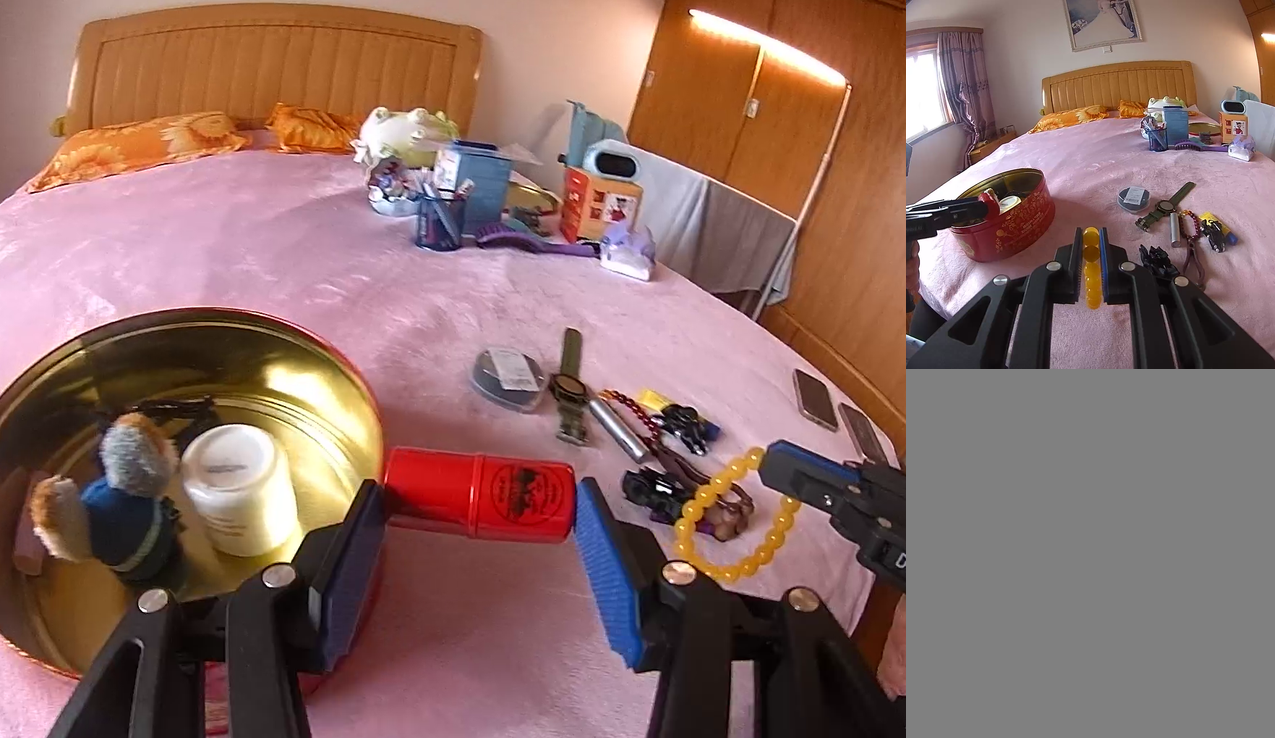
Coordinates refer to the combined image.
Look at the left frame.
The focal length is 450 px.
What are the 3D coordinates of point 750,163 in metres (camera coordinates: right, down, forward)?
(1.387, -0.989, 1.586)

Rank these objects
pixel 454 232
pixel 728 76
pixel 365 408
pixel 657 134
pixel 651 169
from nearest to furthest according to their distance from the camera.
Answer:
pixel 365 408 → pixel 454 232 → pixel 651 169 → pixel 728 76 → pixel 657 134

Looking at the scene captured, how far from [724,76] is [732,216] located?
1.114 m

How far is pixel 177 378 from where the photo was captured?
0.996ft

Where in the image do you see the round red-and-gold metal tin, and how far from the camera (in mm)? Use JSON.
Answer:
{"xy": [337, 369], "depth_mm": 268}

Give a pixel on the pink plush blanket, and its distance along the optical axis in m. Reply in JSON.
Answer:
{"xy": [264, 267], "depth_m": 0.536}

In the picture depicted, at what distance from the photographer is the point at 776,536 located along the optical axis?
6.51 inches

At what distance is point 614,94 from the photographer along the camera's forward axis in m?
2.057

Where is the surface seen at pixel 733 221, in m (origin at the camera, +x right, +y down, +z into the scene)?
(0.939, -0.505, 1.223)

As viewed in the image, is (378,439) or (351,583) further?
(378,439)

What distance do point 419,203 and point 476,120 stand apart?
4.942ft

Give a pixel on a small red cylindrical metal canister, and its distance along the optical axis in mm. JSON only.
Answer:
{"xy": [477, 496], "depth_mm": 116}

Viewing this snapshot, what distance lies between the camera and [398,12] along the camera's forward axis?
1449 millimetres

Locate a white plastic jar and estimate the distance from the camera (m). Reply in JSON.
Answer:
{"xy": [237, 484], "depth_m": 0.197}

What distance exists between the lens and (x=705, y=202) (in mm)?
1120

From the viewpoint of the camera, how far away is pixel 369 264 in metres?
0.607

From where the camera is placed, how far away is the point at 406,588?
0.228m

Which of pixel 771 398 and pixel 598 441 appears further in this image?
pixel 771 398

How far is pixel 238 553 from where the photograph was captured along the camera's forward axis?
211 mm

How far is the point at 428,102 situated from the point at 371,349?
1.714 m

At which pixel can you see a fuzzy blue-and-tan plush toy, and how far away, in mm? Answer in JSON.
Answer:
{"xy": [120, 506], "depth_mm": 173}

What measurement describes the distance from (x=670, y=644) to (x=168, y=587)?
0.254 m
